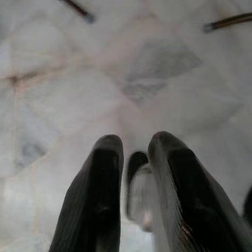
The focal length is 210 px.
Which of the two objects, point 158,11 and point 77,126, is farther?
point 158,11

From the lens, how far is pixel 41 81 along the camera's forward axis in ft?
2.188

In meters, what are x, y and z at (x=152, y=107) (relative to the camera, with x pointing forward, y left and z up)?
(0.640, -0.077, 0.054)

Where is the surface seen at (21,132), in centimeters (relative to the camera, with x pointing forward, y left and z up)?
(64.4, 32.0, -2.0)

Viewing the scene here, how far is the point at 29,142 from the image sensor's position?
640mm

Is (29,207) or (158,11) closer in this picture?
(29,207)

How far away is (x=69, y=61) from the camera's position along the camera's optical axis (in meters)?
0.676

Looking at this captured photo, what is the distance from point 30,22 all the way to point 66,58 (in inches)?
9.19

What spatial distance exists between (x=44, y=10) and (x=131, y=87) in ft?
1.477

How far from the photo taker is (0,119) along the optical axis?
0.652m

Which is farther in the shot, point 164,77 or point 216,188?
point 164,77

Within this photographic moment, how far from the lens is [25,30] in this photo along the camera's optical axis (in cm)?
75.2

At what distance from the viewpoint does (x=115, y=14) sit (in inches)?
28.66

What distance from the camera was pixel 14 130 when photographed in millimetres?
646

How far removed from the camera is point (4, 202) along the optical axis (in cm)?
62.3

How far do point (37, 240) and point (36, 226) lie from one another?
0.042 meters

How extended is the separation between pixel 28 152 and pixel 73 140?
14.1cm

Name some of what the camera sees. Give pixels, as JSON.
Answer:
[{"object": "pale marble floor", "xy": [56, 94]}]
